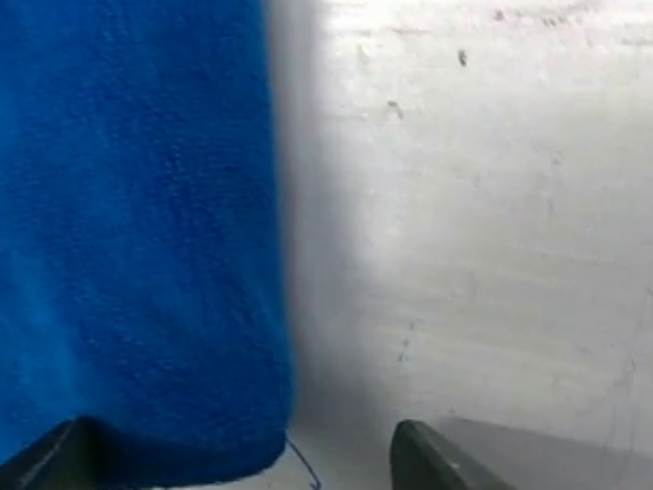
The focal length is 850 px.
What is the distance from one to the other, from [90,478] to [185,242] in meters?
0.04

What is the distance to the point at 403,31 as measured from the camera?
0.15m

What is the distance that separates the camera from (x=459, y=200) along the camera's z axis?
14.7 cm

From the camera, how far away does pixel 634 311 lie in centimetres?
13.8

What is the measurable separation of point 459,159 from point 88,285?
67mm

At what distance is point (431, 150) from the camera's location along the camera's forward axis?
14.8 cm

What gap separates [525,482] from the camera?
14.8cm

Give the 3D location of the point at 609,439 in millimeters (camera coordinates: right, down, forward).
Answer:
(47, 33, 142)

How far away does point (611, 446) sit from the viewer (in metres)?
0.14

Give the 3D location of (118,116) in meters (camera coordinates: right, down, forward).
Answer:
(-0.035, -0.022, 0.143)

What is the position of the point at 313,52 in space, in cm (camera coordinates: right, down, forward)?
(-0.3, -3.4, 15.4)

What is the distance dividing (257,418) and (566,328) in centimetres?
5.4

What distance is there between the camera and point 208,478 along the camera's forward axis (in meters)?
0.15

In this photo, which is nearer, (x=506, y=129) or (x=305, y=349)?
(x=506, y=129)

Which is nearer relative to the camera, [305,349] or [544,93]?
[544,93]

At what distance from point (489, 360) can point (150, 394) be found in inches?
2.34

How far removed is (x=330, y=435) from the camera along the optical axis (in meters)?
0.16

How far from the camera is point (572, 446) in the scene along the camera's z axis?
0.14m

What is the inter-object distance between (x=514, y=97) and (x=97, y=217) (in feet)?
0.24

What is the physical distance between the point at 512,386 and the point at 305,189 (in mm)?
51

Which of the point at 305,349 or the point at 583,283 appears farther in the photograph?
the point at 305,349
